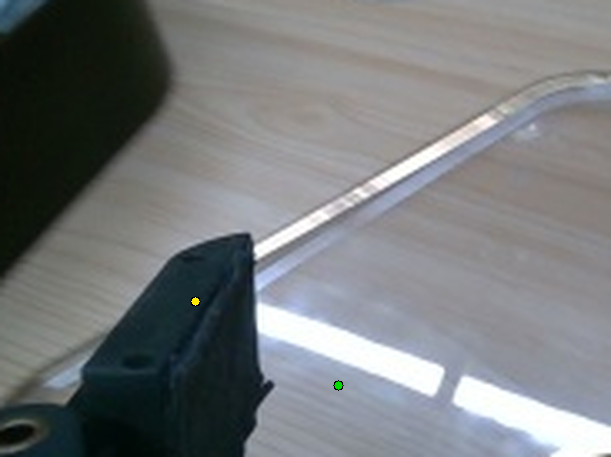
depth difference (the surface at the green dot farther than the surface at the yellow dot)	11.4 cm
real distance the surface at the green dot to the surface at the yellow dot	12.1 cm
